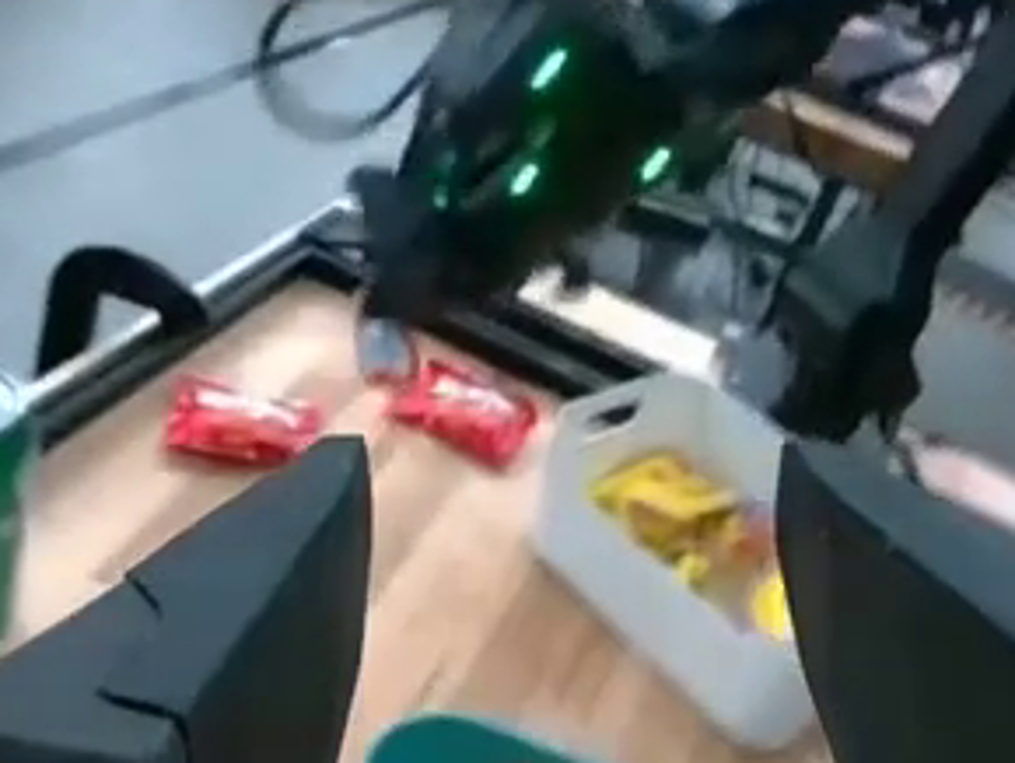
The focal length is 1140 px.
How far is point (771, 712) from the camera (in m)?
0.538
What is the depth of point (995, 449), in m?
2.691
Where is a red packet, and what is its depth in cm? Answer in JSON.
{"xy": [470, 414], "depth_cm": 71.0}
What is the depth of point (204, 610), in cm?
7.0
